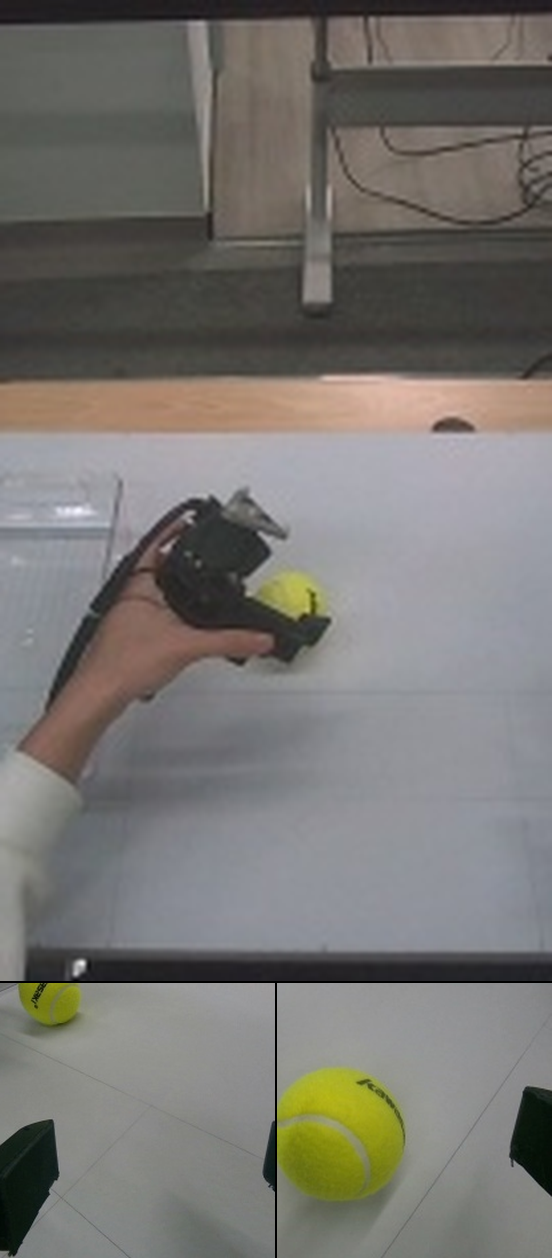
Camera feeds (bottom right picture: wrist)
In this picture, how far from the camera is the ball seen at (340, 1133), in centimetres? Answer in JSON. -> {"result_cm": 11.4}
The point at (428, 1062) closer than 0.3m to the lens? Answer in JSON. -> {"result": true}
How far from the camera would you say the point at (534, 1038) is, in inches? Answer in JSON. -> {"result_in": 9.6}
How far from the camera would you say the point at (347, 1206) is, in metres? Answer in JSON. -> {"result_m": 0.163}
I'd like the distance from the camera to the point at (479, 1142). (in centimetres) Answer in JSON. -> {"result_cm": 20.0}
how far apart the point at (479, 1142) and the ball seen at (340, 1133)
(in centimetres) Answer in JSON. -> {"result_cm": 11.2}
